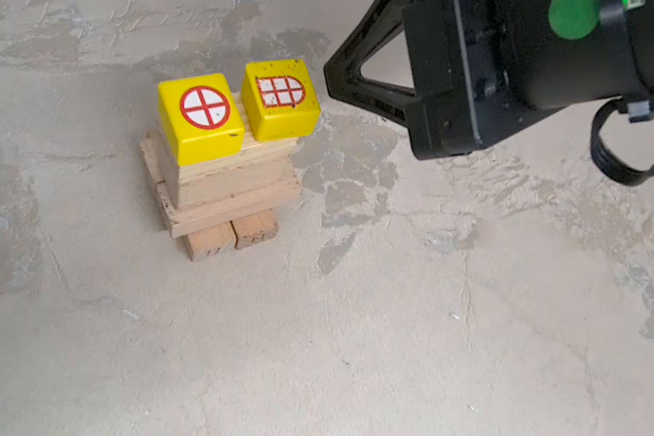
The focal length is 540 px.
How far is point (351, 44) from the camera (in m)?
0.235
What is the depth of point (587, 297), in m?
0.378
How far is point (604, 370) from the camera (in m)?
0.360
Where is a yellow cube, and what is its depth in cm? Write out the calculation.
Position in the image: (278, 83)
Endpoints: (275, 60), (285, 137)
Apparent size = √((285 − 275)² + (137 − 60)²) = 78 px
True size ≈ 3.4 cm
Distance from the camera = focal length × true size ÷ apparent size = 540 × 3.4 ÷ 78 = 23.5 cm
